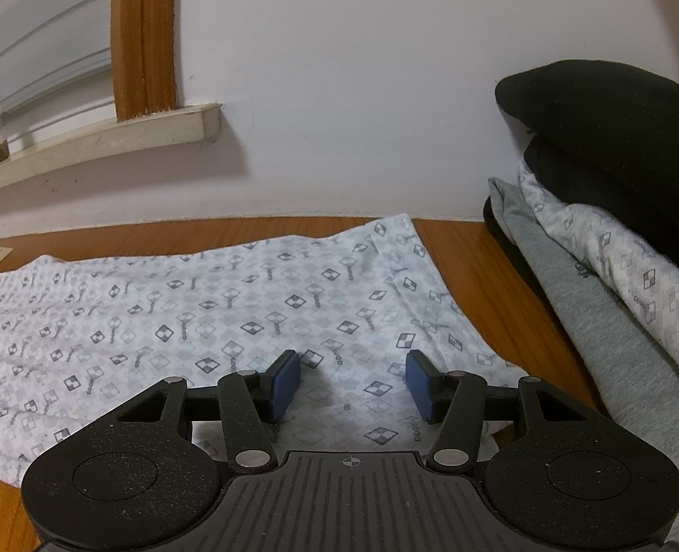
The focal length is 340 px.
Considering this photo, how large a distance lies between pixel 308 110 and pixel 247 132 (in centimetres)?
5.6

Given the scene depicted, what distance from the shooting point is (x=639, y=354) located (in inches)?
4.53

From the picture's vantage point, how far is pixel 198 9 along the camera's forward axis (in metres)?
0.196

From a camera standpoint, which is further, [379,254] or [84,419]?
[379,254]

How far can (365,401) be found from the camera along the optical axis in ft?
0.454

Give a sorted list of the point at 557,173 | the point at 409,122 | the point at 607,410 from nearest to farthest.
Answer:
the point at 607,410, the point at 557,173, the point at 409,122

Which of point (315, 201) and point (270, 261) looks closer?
point (270, 261)

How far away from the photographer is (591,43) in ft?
0.666

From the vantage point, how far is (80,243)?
275mm

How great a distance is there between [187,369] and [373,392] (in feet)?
0.295

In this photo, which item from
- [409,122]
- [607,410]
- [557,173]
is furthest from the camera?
[409,122]

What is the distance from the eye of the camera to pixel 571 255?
0.192 meters

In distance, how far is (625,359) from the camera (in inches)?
4.67

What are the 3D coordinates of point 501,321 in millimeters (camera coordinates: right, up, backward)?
(98, -27, -187)

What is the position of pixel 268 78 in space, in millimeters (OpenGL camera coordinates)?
(-60, 163, -240)

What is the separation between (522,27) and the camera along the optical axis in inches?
8.19

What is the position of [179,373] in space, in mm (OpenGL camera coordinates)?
(-78, -47, -146)

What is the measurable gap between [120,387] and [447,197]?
0.299m

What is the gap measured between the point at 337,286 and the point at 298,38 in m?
0.202

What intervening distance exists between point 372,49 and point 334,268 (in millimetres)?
183

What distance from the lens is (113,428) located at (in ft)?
0.183

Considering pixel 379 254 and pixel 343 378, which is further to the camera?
pixel 379 254

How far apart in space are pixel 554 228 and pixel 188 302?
253 millimetres
